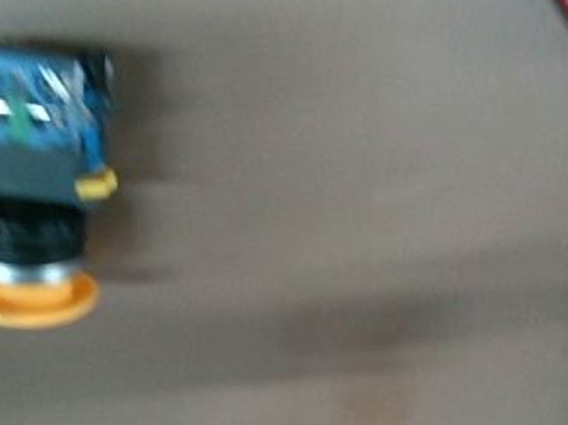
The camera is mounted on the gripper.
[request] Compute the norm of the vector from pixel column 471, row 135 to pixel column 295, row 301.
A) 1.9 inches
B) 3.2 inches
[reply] B
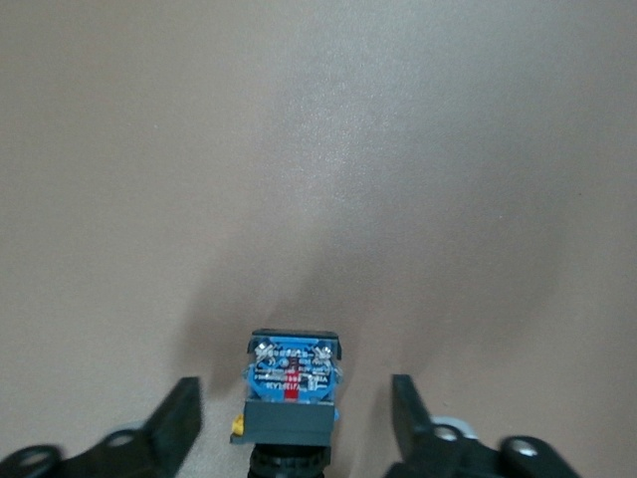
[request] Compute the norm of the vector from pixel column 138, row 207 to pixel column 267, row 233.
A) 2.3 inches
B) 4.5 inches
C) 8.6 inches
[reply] A
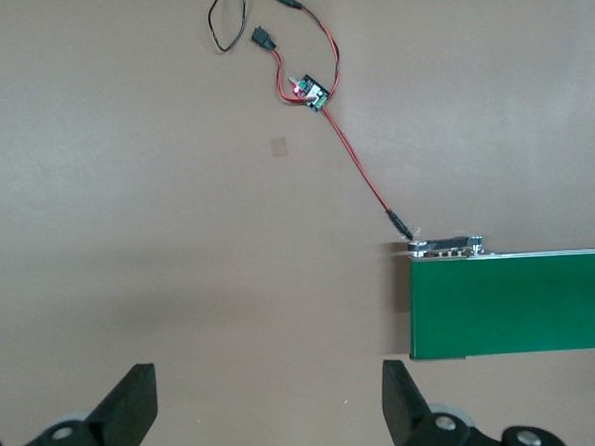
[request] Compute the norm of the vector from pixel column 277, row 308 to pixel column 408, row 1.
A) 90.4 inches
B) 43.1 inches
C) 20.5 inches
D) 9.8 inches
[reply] C
